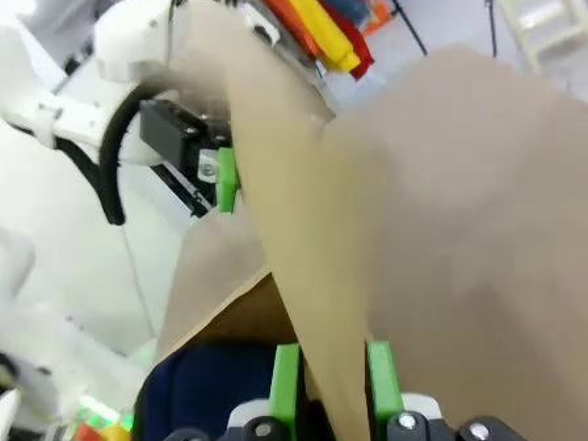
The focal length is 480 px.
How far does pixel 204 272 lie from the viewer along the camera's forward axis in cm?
69.2

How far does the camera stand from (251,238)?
67.0cm

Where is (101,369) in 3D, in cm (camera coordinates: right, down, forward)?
(-34.5, 26.0, 76.8)

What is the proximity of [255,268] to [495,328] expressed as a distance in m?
0.348

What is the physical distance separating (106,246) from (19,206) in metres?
0.395

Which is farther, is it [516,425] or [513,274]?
[513,274]

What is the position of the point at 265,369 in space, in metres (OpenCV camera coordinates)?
(-0.023, 0.116, 0.357)

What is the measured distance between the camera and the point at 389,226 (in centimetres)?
48.3

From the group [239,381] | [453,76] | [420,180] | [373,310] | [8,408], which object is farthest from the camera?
[8,408]

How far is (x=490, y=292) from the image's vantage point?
33.5cm

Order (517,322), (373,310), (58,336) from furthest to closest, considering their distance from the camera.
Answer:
1. (58,336)
2. (373,310)
3. (517,322)

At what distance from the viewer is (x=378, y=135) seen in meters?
0.651

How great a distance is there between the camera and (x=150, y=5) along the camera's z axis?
0.358 m

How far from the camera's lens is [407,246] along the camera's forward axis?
44.0cm

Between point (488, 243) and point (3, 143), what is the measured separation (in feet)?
5.823

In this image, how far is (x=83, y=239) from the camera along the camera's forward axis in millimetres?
1760

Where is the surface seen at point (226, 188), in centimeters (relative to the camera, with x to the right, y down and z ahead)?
(-4.2, -2.0, 29.0)

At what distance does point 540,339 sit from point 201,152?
0.831 feet

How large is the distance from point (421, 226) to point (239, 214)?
37.9cm

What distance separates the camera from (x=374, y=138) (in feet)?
2.134

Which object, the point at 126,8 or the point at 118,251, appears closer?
the point at 126,8

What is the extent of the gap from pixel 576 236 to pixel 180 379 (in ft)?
1.047
